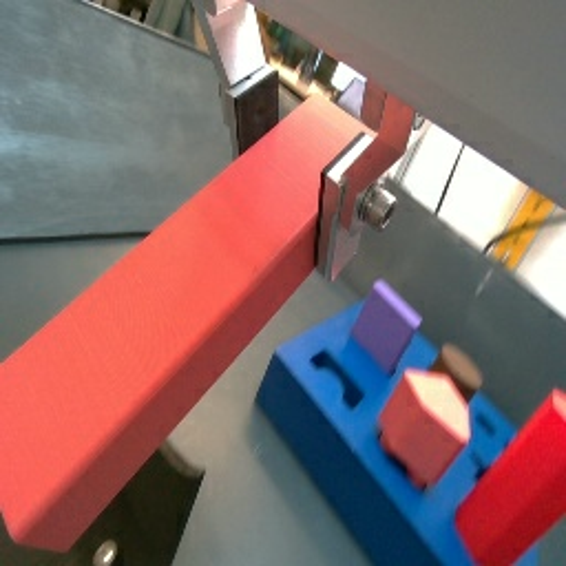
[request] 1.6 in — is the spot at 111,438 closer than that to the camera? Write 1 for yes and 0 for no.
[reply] 0
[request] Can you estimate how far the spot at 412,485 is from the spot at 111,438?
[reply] 9.8 in
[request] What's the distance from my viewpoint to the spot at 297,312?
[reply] 18.2 in
